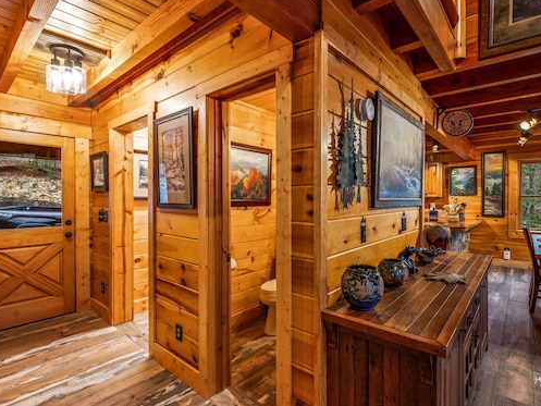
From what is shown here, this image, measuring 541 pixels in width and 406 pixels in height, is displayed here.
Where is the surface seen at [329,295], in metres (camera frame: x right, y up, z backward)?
(0.31, -0.48, -1.49)

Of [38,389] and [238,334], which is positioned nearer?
[38,389]

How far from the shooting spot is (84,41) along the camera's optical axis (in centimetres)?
237

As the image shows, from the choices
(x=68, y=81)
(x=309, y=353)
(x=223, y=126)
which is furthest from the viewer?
(x=68, y=81)

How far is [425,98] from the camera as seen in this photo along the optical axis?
2896mm

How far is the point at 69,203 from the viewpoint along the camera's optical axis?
130 inches

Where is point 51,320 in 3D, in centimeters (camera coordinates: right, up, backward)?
(-238, -128, -316)

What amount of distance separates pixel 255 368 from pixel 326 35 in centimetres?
234

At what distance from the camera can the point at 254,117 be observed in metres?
3.05

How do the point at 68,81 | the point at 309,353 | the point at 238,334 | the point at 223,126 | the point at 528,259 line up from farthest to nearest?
the point at 528,259 > the point at 238,334 > the point at 68,81 > the point at 223,126 > the point at 309,353

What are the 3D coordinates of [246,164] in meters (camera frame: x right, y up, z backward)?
(-0.25, 0.40, -2.99)

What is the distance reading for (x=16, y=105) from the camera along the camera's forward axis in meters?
2.98

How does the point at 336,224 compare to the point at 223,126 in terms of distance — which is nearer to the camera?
the point at 336,224

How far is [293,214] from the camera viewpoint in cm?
149

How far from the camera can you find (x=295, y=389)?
1514 mm

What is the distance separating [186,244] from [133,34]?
5.39ft

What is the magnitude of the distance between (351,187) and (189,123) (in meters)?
1.18

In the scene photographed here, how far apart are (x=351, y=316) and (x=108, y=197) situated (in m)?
2.81

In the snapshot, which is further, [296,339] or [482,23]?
[482,23]

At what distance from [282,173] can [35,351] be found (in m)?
2.76

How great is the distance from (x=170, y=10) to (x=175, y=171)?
1046 millimetres

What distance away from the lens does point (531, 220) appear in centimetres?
577

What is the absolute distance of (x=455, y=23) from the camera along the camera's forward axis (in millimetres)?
2088
